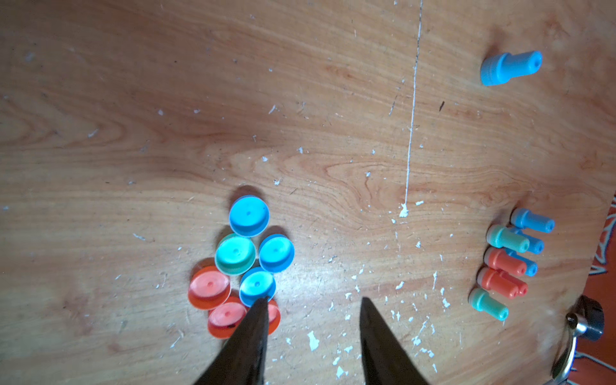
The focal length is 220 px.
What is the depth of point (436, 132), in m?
0.209
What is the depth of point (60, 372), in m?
0.127
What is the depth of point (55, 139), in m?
0.109
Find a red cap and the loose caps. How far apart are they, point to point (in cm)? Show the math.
Red cap: pixel (222, 319), depth ≈ 15.7 cm
Loose caps: pixel (235, 253), depth ≈ 15.2 cm
Gap in the image plane ≈ 4.7 cm
Depth gap = 15.7 - 15.2 = 0.5 cm
Straight-line distance = √(gap in the image plane² + depth gap²) = √(4.7² + 0.5²) = 4.7 cm
